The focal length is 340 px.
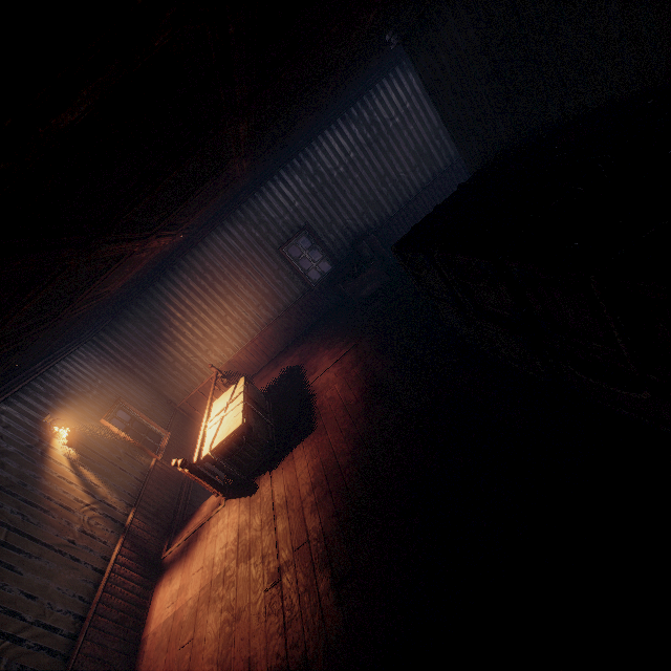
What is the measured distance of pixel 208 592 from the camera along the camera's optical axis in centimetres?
474

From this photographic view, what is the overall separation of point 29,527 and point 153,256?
183 inches

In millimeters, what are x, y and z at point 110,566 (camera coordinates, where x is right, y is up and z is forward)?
(-3561, -3661, 5312)

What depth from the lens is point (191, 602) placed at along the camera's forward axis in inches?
190

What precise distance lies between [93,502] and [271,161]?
7697 millimetres

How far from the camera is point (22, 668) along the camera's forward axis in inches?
150

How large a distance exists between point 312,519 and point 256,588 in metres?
1.05

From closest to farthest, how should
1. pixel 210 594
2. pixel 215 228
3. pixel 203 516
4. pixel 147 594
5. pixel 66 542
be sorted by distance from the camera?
pixel 210 594, pixel 66 542, pixel 147 594, pixel 203 516, pixel 215 228

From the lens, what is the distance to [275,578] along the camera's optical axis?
4.15m

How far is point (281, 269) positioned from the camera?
959 centimetres

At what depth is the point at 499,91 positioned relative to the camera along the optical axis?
4395 millimetres

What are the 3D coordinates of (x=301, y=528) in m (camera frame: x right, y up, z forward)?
(-0.45, -2.58, 4.48)

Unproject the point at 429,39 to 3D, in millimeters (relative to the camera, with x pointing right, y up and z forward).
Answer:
(1318, 4159, 4711)

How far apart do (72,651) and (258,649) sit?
8.70 ft

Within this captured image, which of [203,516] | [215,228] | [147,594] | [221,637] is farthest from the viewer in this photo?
[215,228]

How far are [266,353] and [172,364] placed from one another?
2677 mm

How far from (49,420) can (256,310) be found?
5.17 metres

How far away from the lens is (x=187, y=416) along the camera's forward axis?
10094 mm

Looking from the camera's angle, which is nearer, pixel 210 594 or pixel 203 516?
pixel 210 594

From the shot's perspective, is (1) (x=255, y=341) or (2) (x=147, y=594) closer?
(2) (x=147, y=594)

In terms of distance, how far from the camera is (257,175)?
8016mm

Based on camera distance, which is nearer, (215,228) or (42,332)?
(42,332)

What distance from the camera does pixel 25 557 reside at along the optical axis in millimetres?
4547
